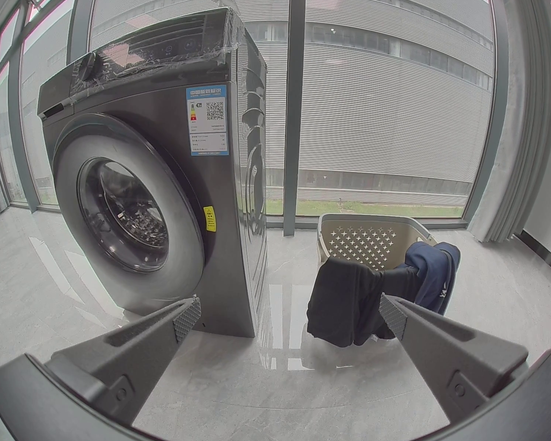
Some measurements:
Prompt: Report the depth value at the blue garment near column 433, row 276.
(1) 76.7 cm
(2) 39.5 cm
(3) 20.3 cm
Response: (2) 39.5 cm

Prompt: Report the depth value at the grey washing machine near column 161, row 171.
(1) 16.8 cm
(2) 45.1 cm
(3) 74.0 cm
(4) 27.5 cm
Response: (4) 27.5 cm

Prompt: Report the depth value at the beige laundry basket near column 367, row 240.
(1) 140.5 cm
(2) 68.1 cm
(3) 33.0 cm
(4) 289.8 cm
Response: (2) 68.1 cm

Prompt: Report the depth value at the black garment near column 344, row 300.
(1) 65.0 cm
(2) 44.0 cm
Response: (2) 44.0 cm

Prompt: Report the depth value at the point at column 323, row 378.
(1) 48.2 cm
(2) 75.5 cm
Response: (1) 48.2 cm

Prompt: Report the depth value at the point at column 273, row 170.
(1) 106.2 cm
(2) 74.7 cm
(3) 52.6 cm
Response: (1) 106.2 cm

